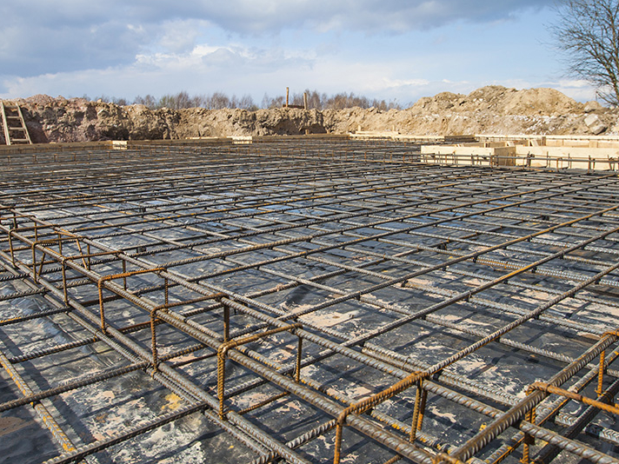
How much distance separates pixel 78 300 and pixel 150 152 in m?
17.8

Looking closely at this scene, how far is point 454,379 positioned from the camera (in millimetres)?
3103

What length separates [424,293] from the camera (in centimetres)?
553

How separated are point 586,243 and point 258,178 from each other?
8.34 meters

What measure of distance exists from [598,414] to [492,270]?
3.09 m

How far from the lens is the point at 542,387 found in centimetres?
255

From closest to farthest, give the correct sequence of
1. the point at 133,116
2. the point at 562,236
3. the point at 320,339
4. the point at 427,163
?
the point at 320,339
the point at 562,236
the point at 427,163
the point at 133,116

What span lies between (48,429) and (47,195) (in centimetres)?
878

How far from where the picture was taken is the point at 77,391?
135 inches

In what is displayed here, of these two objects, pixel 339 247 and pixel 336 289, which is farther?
pixel 339 247

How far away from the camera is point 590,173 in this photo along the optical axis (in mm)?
14173

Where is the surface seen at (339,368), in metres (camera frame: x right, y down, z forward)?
(0.22, 1.03, 3.81)

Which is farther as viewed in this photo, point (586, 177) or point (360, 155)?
point (360, 155)

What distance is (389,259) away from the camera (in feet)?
19.0

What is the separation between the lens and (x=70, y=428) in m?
3.02

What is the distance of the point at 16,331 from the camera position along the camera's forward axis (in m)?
4.34

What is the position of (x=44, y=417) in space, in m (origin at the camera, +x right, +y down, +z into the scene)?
(-1.57, 1.10, 2.90)

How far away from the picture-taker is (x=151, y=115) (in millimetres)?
32633

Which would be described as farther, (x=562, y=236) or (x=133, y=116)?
(x=133, y=116)

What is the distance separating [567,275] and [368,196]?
5.67 m

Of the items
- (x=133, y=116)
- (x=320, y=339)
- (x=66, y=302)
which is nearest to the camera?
(x=320, y=339)

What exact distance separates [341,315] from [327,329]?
0.93m

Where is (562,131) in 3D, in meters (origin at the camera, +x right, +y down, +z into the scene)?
(15.22, -6.08, 31.01)
